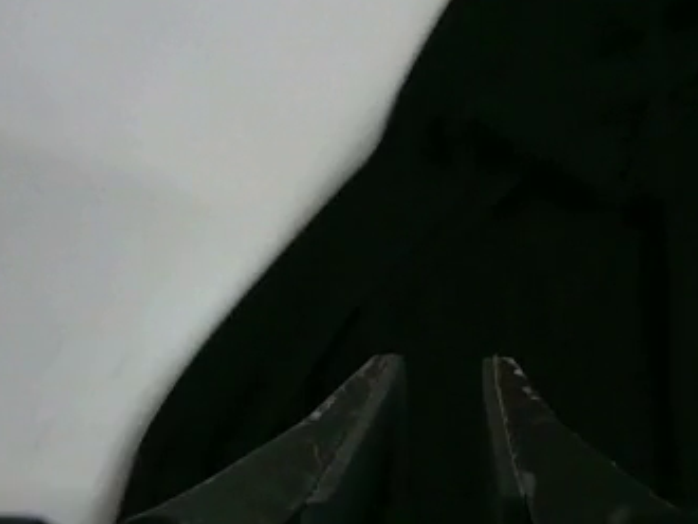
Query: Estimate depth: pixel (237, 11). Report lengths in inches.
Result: Approximately 11.4 inches
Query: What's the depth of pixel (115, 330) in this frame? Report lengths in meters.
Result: Approximately 0.249 meters
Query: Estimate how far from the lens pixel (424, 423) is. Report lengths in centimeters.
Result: Approximately 27.2 centimeters
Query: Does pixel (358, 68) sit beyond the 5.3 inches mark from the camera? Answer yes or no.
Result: Yes
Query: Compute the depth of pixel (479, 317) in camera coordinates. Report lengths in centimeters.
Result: Approximately 29.0 centimeters
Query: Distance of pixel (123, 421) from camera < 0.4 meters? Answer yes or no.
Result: Yes
